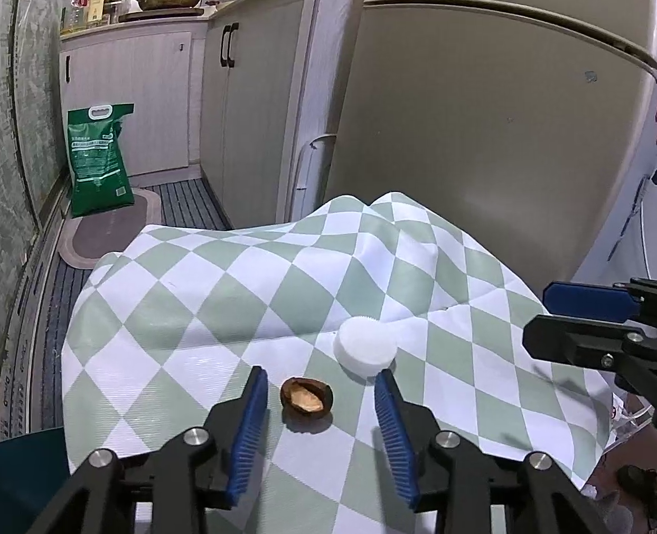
sensor-to-pixel (x=493, y=462) distance = 6.7 centimetres
pixel (x=463, y=275) camera distance = 21.5 centimetres
pixel (x=478, y=359) to pixel (x=463, y=275) straight line = 7.0 centimetres
depth at pixel (x=420, y=417) = 8.7 centimetres
